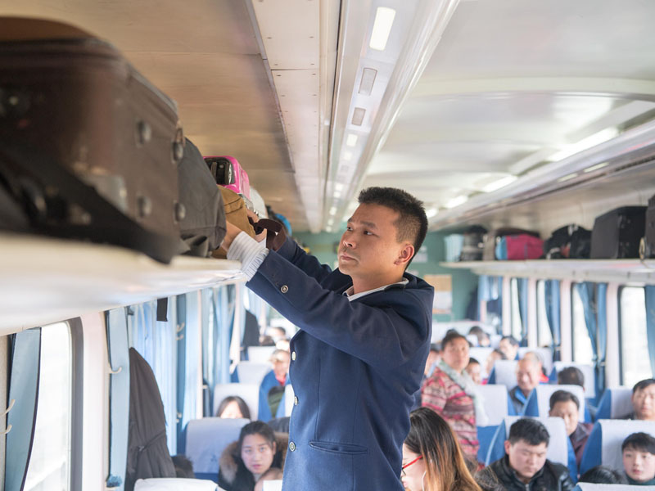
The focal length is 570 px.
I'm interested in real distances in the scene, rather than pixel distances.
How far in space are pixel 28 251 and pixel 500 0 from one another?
2383 mm

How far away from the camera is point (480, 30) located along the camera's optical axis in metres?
2.73

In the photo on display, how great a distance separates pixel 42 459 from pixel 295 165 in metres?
2.51

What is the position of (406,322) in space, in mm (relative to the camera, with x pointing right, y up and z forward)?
(276, -270, 2008)

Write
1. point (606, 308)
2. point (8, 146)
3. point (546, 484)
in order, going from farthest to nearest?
point (606, 308) → point (546, 484) → point (8, 146)

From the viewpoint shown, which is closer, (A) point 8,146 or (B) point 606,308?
(A) point 8,146

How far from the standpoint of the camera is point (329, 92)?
7.68 ft

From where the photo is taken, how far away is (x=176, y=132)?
0.98 meters

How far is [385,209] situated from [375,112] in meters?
0.69

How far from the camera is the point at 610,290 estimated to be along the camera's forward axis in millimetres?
7837

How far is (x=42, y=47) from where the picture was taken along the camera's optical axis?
702 mm

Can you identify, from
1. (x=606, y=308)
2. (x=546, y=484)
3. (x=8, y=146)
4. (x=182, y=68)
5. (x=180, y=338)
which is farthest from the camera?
(x=606, y=308)

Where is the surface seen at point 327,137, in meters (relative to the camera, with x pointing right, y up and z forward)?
(0.00, 0.62, 3.27)

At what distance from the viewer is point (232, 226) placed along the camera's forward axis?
1.54 metres

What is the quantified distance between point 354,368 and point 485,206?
17.8 ft

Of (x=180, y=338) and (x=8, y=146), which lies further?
(x=180, y=338)

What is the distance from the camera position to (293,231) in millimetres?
14556

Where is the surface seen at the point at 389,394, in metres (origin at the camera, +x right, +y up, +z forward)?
(0.23, -0.56, 2.16)

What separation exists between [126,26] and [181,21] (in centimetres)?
19

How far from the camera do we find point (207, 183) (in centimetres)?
120

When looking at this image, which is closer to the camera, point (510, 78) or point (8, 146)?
point (8, 146)

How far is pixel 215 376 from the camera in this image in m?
7.54

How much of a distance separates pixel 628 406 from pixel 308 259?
5.23m
